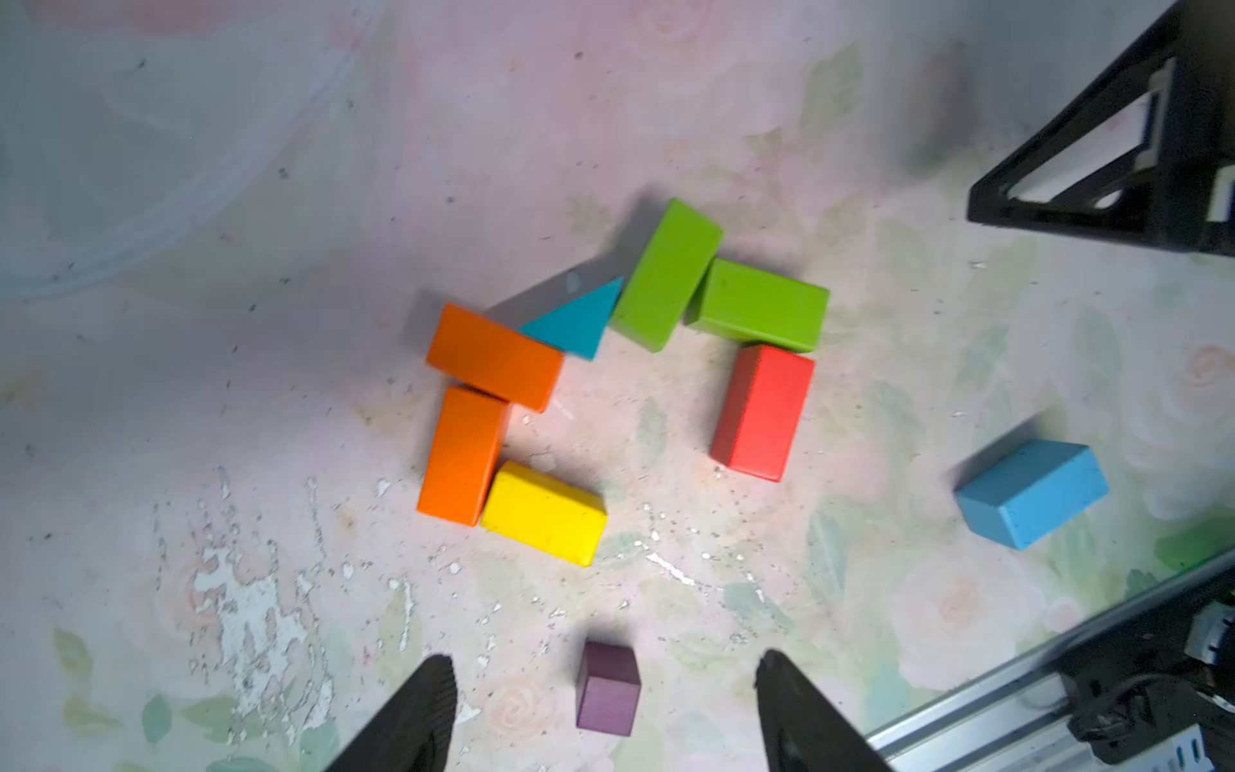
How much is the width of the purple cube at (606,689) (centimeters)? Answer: 3.2 centimeters
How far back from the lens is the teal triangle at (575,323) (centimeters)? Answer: 20.1 centimeters
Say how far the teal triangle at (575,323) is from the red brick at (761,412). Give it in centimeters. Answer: 9.8 centimeters
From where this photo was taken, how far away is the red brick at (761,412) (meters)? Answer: 0.210 meters
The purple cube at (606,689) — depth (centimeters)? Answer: 21.7 centimeters
